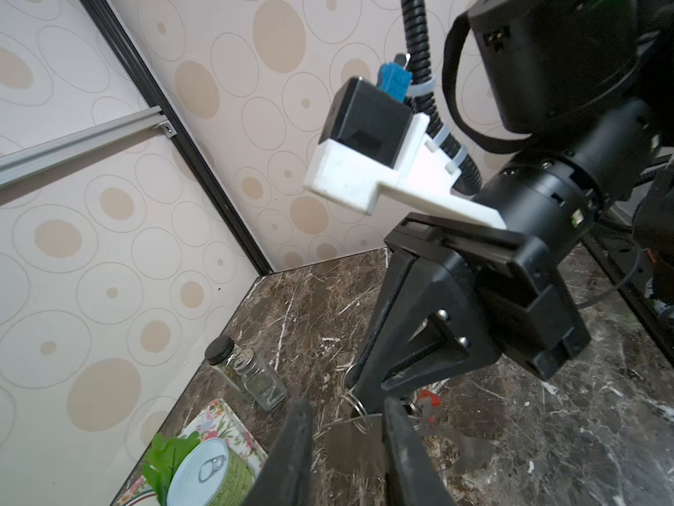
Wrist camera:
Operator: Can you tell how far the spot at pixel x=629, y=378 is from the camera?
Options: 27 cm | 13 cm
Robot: 27 cm
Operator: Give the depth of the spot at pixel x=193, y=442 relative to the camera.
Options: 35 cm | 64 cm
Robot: 35 cm
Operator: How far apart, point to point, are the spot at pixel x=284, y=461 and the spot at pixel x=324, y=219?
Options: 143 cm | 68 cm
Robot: 68 cm
